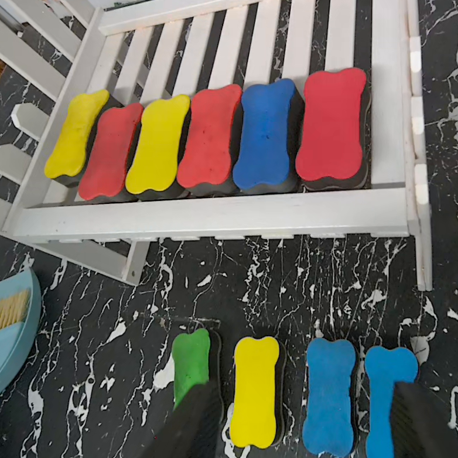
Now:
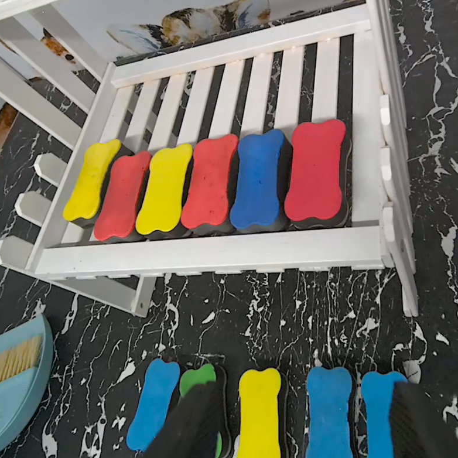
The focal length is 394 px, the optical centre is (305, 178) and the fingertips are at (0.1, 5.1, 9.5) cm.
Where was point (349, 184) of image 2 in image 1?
[368, 142]
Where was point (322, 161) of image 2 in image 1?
[339, 114]
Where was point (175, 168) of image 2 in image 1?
[170, 121]
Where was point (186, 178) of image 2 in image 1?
[183, 132]
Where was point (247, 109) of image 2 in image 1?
[251, 59]
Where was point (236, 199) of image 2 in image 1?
[240, 155]
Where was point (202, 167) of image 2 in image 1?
[201, 120]
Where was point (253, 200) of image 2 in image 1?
[259, 157]
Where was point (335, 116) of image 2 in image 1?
[352, 66]
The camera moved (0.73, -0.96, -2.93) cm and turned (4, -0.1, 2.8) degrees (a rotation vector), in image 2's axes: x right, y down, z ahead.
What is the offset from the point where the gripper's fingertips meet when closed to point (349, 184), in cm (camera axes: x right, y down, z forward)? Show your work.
Same point in image 1: (368, 142)
Lens distortion: small, but non-square pixels can throw off triangulation
Depth by eye ≈ 27.3 cm
Right of the camera = (x - centre x) × depth / focal length = (349 - 305) × 27.3 / 394 = 3.0 cm
Down from the camera = (y - centre y) × depth / focal length = (184 - 178) × 27.3 / 394 = 0.4 cm
From the fingertips = (right, down, depth) - fingertips = (3.0, 0.4, 27.3) - (0.1, 5.1, 9.5) = (2.9, -4.7, 17.8) cm
Would closing now pinch that exact spot? no
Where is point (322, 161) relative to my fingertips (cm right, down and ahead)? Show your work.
Same point in image 1: (339, 114)
Lens distortion: small, but non-square pixels can throw off triangulation
Depth by eye ≈ 26.1 cm
Right of the camera = (x - centre x) × depth / focal length = (322 - 305) × 26.1 / 394 = 1.1 cm
Down from the camera = (y - centre y) × depth / focal length = (161 - 178) × 26.1 / 394 = -1.1 cm
From the fingertips = (right, down, depth) - fingertips = (1.1, -1.1, 26.1) - (0.1, 5.1, 9.5) = (1.0, -6.2, 16.6) cm
Would closing now pinch that exact spot? no
